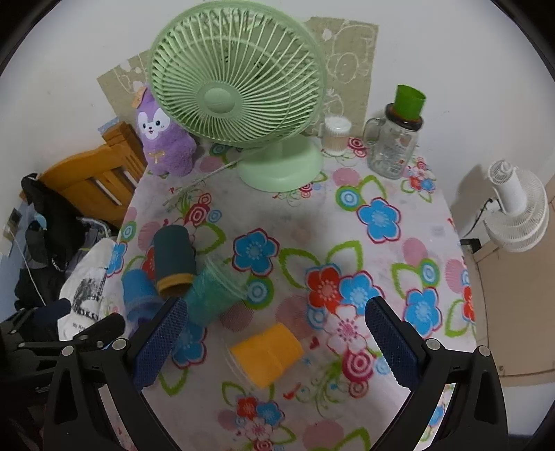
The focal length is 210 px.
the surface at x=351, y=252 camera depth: 32 centimeters
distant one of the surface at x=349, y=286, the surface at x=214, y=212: the surface at x=214, y=212
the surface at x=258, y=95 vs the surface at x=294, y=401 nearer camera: the surface at x=258, y=95
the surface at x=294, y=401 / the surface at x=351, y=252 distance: 24 centimeters
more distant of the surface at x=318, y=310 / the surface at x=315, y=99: the surface at x=318, y=310
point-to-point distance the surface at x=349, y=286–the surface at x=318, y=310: 6 centimeters
